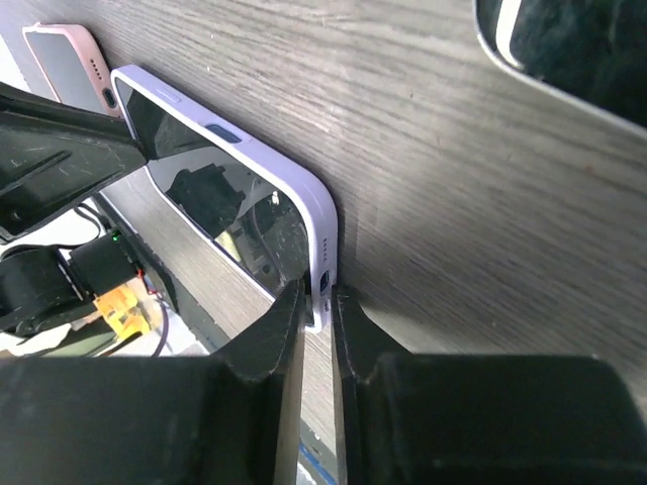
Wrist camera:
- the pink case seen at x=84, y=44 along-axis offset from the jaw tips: 5 inches
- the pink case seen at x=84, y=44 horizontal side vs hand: Left
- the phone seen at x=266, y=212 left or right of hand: Left
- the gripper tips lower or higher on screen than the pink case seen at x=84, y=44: Lower
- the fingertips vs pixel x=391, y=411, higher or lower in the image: Higher
